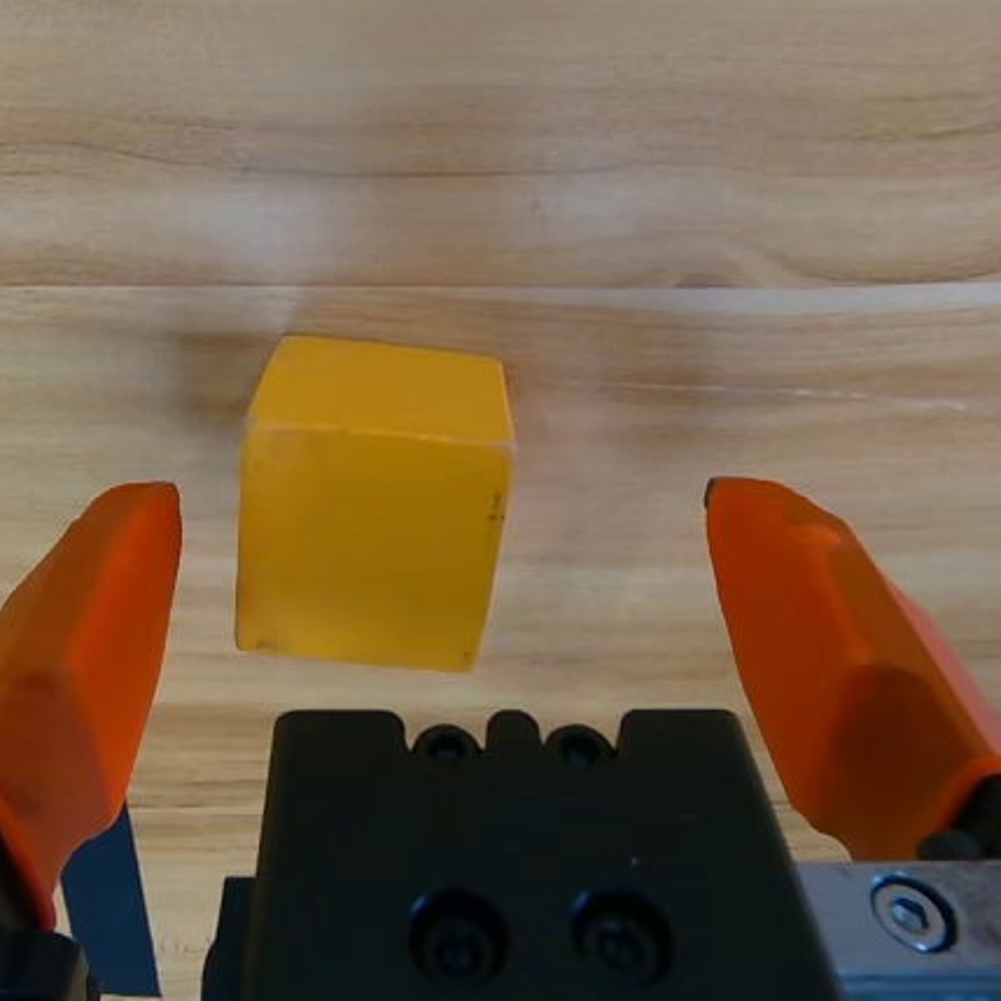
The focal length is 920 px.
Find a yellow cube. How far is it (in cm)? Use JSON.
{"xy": [369, 500], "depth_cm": 13.1}
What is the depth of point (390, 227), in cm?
15.3
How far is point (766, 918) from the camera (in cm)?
6.5
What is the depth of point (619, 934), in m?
0.07
